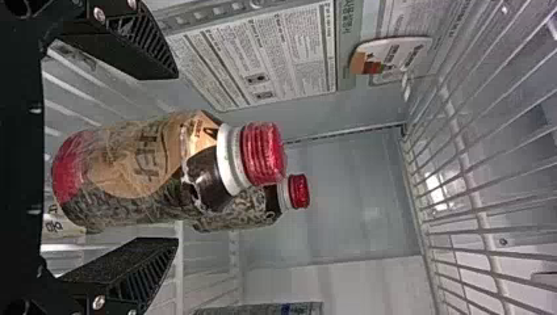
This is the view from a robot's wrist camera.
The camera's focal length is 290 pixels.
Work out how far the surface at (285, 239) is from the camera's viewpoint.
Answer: 17.6 in
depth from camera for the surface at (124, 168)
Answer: 5.9 in
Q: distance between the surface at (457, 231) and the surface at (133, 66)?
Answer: 12.5 in
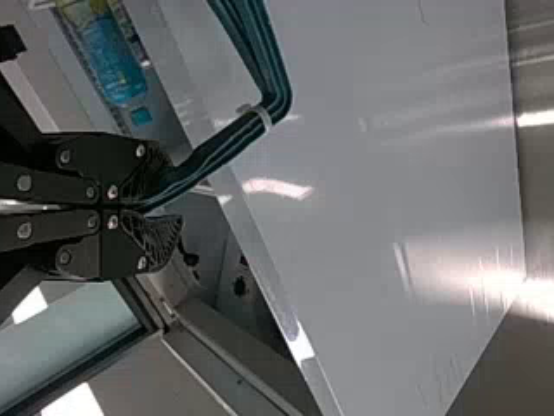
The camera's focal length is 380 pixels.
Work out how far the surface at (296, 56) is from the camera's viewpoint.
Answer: 10.7 in
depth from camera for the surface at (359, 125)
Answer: 12.6 in
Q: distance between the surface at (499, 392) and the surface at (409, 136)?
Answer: 29.8 in
